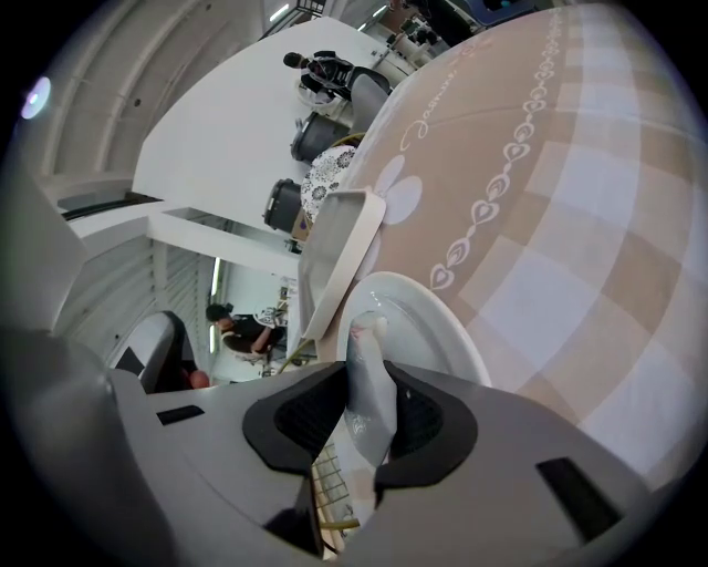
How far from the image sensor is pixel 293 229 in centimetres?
157.4

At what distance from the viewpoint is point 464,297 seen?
87mm

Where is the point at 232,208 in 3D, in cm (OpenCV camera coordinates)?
(-176.0, -101.3, 186.2)

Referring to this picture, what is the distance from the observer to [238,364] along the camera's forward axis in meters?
4.096

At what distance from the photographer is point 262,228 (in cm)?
210.4

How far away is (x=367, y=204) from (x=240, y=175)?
259.8cm

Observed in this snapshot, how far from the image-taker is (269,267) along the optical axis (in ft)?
5.322

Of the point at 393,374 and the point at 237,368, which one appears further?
the point at 237,368

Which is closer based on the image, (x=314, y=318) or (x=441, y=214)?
(x=441, y=214)

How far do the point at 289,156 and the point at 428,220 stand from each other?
255.3 centimetres

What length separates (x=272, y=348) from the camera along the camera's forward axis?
1.377m

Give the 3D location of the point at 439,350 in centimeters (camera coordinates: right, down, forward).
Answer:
(4.3, 3.7, 8.3)

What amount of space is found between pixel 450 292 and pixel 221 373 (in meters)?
6.343

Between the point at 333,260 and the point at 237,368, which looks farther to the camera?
the point at 237,368

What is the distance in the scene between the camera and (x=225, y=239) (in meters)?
1.384

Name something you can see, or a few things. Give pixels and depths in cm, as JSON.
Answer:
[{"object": "round glossy white plate", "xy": [429, 318], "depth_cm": 8.8}]

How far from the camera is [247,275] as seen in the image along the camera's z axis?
13.680ft

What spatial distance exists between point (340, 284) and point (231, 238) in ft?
5.992
